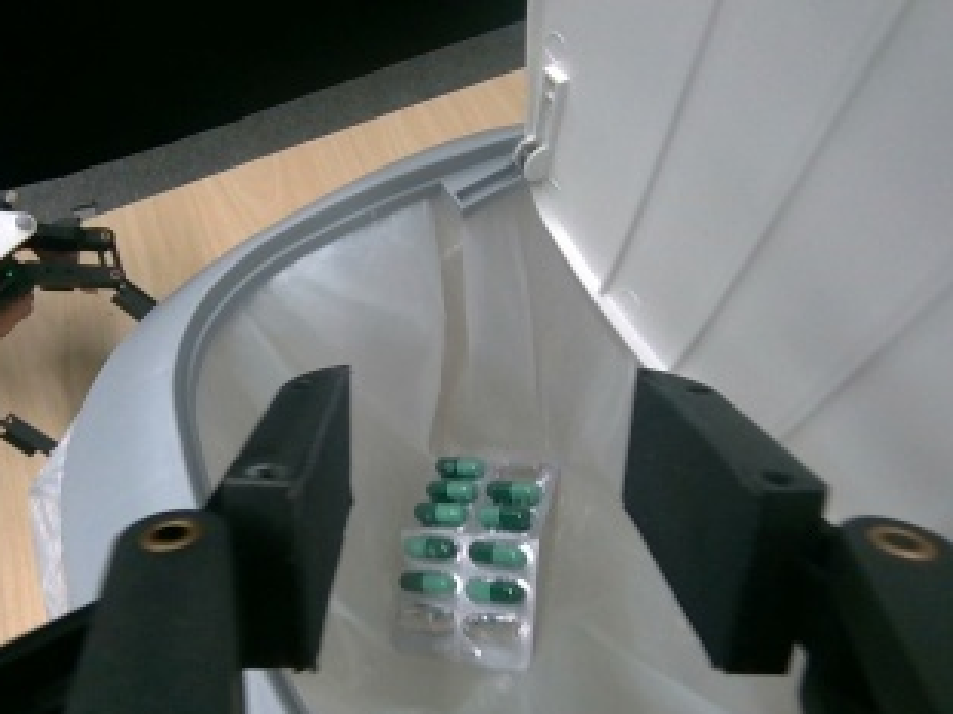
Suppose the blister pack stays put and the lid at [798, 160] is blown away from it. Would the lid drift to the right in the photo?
yes
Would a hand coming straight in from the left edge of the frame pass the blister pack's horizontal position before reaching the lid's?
yes
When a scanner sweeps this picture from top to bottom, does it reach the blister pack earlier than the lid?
no
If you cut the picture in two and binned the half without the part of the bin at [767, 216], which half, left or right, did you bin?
left
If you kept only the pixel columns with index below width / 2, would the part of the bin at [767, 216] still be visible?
no
